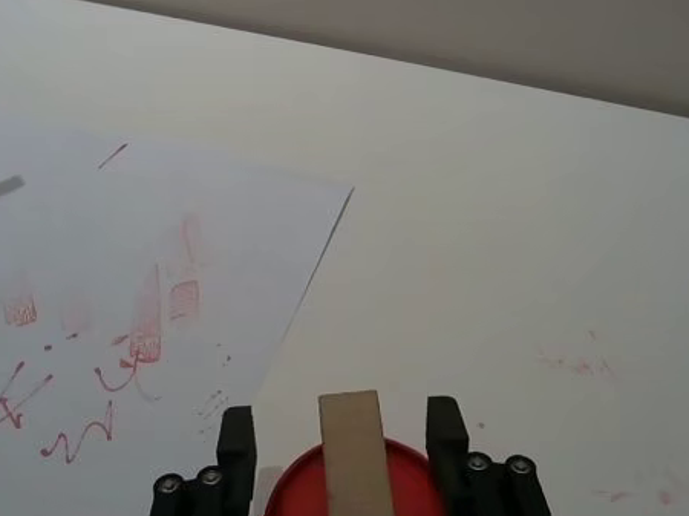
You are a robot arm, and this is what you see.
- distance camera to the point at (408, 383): 23 centimeters
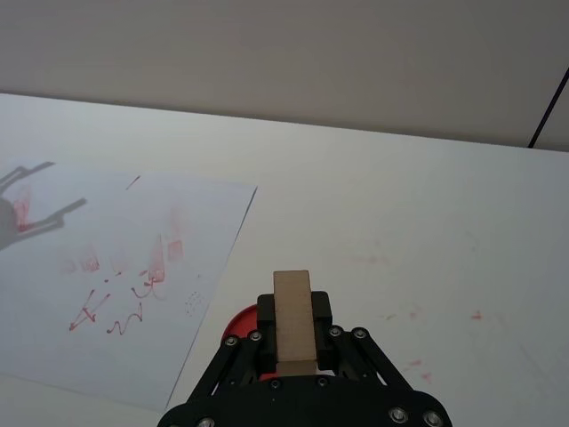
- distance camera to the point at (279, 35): 36 centimeters
